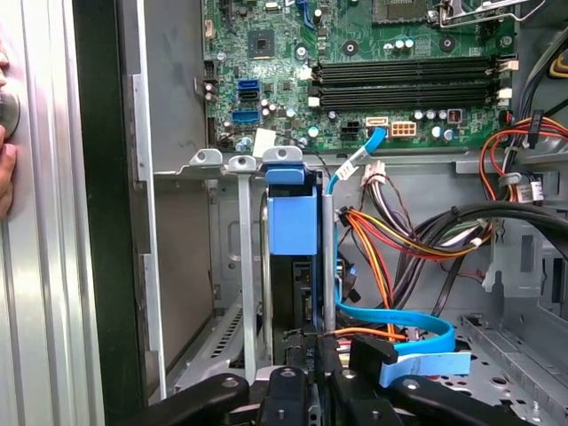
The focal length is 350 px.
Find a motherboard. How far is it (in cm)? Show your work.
Location: (320, 73)
Opposite edges: (204, 75), (510, 75)
Size in the image = 510 - 204 = 306 px
Real size: about 23.7 cm
Distance from the camera = focal length * real size / size in the image = 350 * 23.7 / 306 = 27.1 cm
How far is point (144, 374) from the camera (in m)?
0.157
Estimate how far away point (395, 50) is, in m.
0.277
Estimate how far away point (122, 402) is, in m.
0.157
